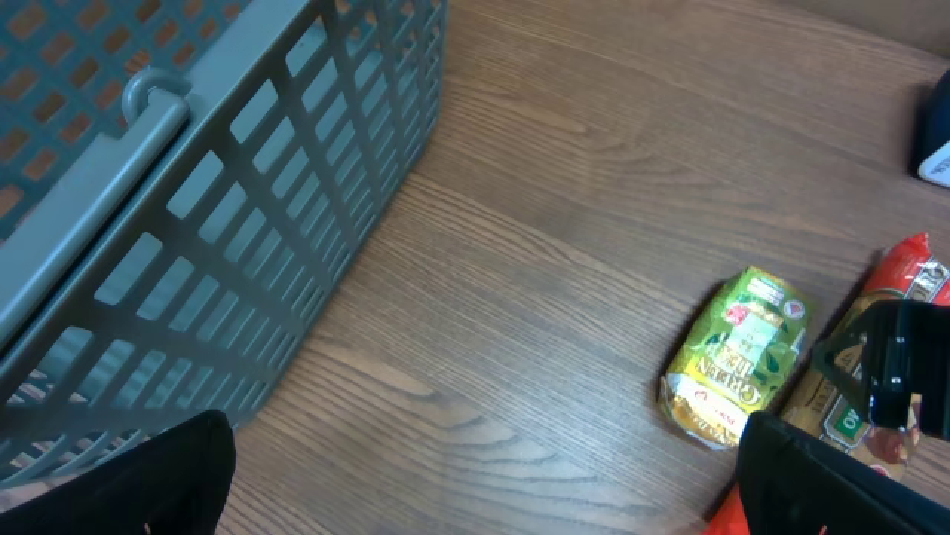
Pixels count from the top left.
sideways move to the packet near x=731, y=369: Right by 18.3 centimeters
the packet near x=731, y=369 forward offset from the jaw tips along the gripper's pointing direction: 20.8 centimeters
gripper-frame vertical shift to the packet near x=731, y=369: Down by 14.5 centimeters
